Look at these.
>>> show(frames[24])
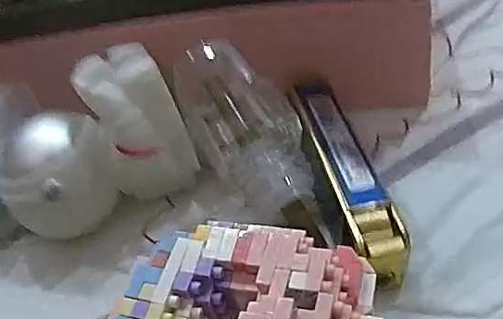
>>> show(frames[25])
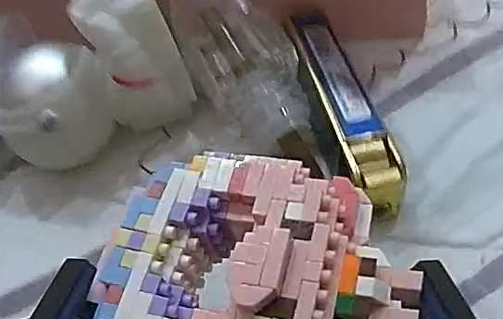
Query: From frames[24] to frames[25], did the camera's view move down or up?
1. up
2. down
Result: 2. down
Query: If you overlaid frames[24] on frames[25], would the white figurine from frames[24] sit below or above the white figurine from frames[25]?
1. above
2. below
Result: 2. below
